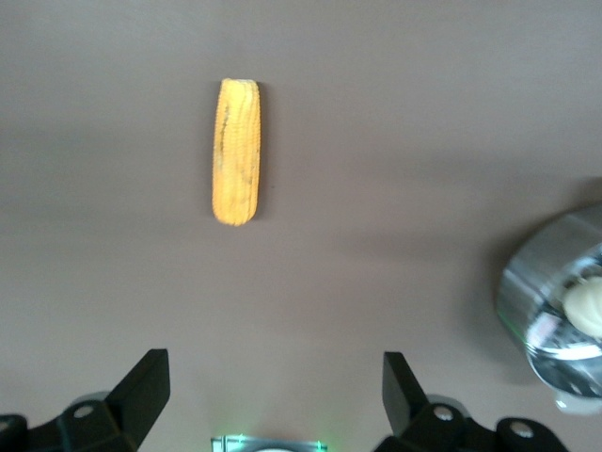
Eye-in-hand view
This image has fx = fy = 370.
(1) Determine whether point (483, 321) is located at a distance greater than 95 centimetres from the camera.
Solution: no
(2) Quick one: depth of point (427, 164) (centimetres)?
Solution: roughly 41.8 centimetres
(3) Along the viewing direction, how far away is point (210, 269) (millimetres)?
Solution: roughly 479 millimetres
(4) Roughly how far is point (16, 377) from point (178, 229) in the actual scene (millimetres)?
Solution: roughly 386 millimetres
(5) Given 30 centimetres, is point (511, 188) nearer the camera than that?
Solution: no
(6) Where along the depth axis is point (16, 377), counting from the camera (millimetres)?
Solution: roughly 564 millimetres
